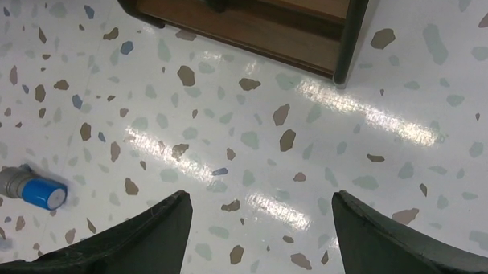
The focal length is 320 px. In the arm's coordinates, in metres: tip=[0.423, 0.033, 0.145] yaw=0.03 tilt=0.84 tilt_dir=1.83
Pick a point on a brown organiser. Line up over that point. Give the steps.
Brown organiser: at (254, 18)
Spot straight below the gripper: (299, 169)
Gap right in the image ≈ -0.027 m
Gap up in the image ≈ 0.114 m
Image right, in the arm's axes = (cos(yaw), sin(yaw)) = (cos(0.03), sin(0.03)) = (1.000, 0.030)
Image up, in the arm's axes = (-sin(yaw), cos(yaw)) = (-0.030, 1.000)
Move = gap right × image right + gap up × image up = -0.027 × (1.000, 0.030) + 0.114 × (-0.030, 1.000) = (-0.030, 0.113) m
New position = tip + move = (0.423, 0.033) + (-0.030, 0.113) = (0.393, 0.146) m
Length of the move = √((-0.030)² + 0.113²) = 0.117 m
Lined up to begin with (within 0.02 m)? 0.117 ≥ 0.02, so no
